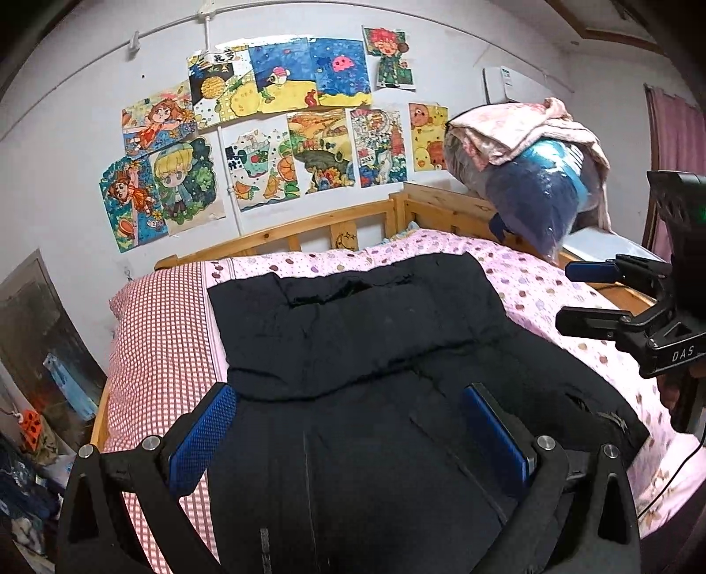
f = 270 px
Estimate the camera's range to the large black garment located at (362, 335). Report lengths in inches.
roughly 15.5 in
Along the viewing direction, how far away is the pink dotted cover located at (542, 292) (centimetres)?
roughly 47.5 cm
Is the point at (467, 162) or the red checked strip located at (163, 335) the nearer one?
the red checked strip located at (163, 335)
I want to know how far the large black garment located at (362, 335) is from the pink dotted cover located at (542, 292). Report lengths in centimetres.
roughly 41.0 cm
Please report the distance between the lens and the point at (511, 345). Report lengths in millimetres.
roughly 379 mm
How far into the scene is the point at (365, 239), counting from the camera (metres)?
roughly 1.279 m
